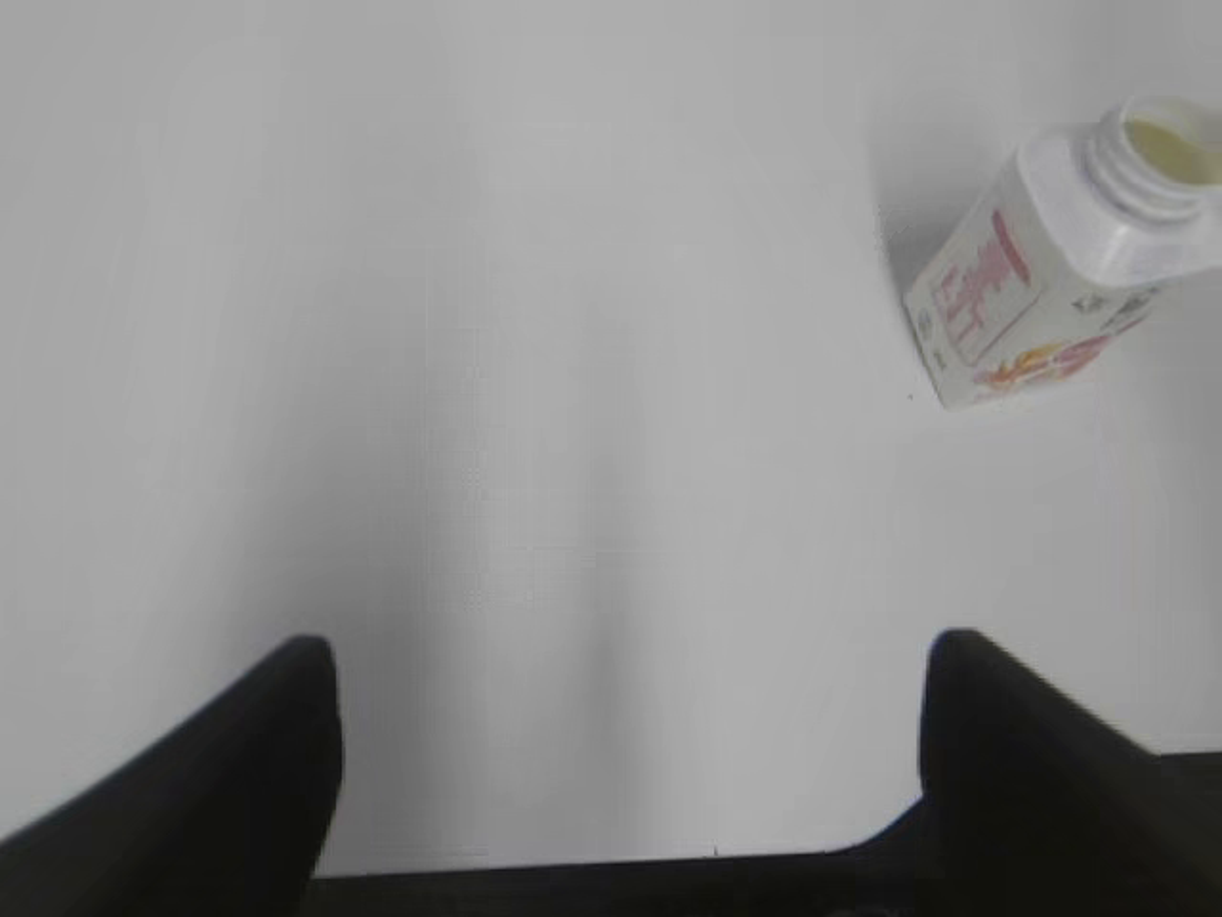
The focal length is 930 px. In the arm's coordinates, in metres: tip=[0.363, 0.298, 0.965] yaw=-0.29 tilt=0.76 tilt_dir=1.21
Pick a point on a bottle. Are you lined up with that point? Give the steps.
Bottle: pixel (1100, 211)
Where the gripper would land if it went straight down: (582, 776)
Offset right in the image ≈ 0.135 m
Offset up in the image ≈ 0.142 m
Image right, in the arm's axes = (cos(yaw), sin(yaw)) = (cos(-0.29), sin(-0.29)) = (0.958, -0.286)
Image up, in the arm's axes = (-sin(yaw), cos(yaw)) = (0.286, 0.958)
Move = offset right × image right + offset up × image up = 0.135 × (0.958, -0.286) + 0.142 × (0.286, 0.958) = (0.170, 0.097) m
Target = tip + move = (0.363, 0.298) + (0.170, 0.097) = (0.533, 0.395) m
Length of the move = √(0.170² + 0.097²) = 0.196 m
Lined up (within 0.02 m)? 0.196 ≥ 0.02, so no
